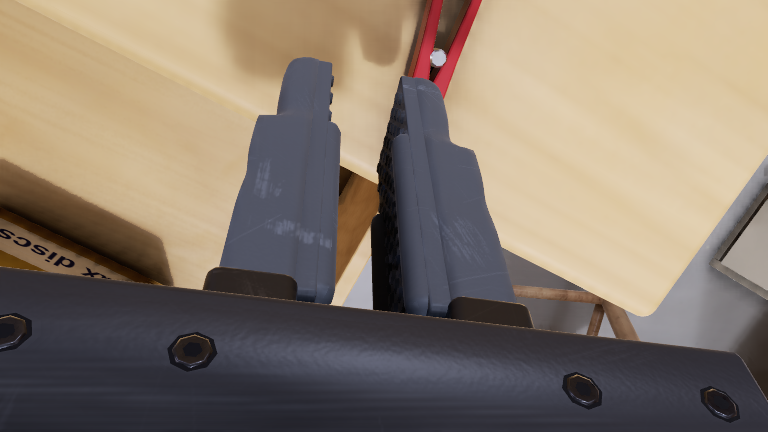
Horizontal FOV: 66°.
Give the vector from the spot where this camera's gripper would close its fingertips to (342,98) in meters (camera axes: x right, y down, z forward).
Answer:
(-0.006, -0.012, 0.037)

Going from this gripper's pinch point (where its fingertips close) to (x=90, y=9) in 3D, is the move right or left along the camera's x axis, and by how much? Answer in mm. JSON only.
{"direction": "left", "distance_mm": 78}

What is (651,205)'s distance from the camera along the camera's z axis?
0.215m

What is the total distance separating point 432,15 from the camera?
0.573ft

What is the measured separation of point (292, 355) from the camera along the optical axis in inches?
2.46

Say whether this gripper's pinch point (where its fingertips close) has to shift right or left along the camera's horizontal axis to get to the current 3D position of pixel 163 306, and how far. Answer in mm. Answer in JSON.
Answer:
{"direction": "left", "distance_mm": 17}

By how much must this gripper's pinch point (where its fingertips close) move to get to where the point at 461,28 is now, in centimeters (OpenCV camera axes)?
(3.0, -3.1, 2.6)

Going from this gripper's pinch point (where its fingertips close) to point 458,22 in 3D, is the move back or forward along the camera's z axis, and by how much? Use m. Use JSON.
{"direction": "forward", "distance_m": 0.029}

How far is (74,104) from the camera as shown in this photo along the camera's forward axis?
32.4 centimetres

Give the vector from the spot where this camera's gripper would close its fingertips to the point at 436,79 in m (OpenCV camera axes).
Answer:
(0.023, -0.017, 0.030)

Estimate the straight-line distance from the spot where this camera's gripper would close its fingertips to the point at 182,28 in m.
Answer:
0.065

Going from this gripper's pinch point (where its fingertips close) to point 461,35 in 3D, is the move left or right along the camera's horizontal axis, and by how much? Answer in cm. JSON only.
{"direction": "right", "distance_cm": 3.0}

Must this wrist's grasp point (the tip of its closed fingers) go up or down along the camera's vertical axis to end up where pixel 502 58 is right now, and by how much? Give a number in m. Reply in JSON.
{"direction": "up", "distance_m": 0.026}

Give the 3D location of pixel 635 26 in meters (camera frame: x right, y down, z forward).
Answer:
(0.082, -0.062, 0.193)

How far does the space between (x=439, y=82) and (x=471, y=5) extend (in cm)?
2.4

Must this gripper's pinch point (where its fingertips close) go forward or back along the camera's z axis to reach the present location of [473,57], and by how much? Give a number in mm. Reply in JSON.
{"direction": "forward", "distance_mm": 38}

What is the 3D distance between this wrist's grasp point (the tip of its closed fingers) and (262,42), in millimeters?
49

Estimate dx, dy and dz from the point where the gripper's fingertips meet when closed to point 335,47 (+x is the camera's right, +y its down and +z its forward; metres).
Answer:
(-0.008, -0.027, 0.031)
